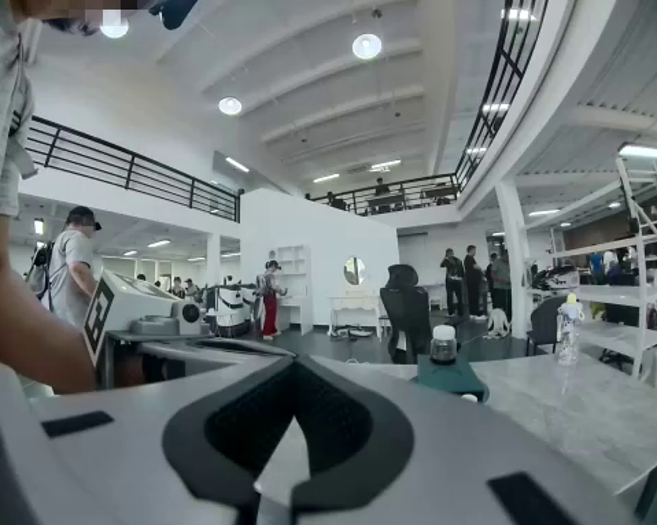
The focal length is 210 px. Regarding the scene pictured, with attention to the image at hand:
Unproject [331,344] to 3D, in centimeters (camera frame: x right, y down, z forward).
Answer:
(6.5, 139.3, 339.1)

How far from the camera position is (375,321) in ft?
12.804

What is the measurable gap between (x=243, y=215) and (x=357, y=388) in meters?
5.823

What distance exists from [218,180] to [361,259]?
13.857 ft

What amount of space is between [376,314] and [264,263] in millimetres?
2796

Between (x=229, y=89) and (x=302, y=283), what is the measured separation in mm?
4926

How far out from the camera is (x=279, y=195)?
198.25 inches

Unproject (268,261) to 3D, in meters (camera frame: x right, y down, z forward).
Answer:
(-1.432, -0.029, 4.773)

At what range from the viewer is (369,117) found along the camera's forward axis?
491.9 centimetres

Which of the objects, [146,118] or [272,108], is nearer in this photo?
[146,118]

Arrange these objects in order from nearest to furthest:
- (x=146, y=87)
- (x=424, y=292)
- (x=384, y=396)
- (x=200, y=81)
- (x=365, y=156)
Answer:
1. (x=384, y=396)
2. (x=424, y=292)
3. (x=146, y=87)
4. (x=200, y=81)
5. (x=365, y=156)

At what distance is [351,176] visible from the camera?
21.488 ft

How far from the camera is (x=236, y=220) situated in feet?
17.115

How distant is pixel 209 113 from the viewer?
4109 mm

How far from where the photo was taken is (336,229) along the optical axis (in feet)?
14.794

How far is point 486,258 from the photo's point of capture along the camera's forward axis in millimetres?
4782

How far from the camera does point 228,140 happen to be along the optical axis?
466.7 cm

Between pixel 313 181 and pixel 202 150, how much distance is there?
3771 mm

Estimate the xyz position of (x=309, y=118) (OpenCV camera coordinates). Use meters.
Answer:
(-0.436, -3.963, 4.971)

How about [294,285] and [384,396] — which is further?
[294,285]

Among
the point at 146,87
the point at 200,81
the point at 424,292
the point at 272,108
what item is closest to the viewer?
the point at 424,292

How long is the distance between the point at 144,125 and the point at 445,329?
17.540 ft

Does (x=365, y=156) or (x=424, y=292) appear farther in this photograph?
(x=365, y=156)
